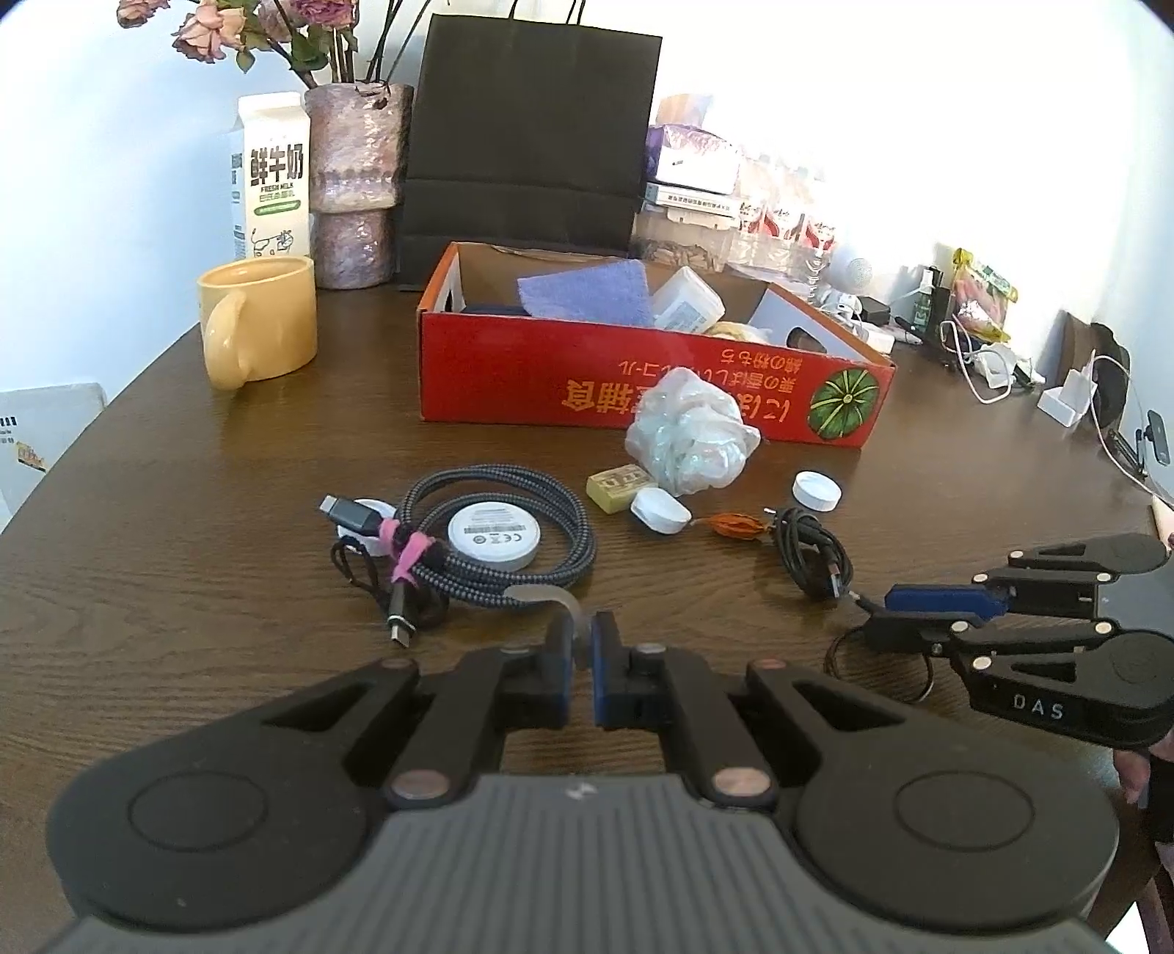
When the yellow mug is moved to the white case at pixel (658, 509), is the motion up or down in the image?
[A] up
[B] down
B
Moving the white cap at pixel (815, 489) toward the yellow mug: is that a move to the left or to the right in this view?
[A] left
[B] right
A
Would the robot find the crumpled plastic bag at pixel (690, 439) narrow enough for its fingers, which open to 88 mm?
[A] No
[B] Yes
B
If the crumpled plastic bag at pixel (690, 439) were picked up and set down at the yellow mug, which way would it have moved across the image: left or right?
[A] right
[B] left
B
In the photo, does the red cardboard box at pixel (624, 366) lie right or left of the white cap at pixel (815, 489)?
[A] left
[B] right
A
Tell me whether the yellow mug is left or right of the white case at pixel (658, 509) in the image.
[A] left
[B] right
A
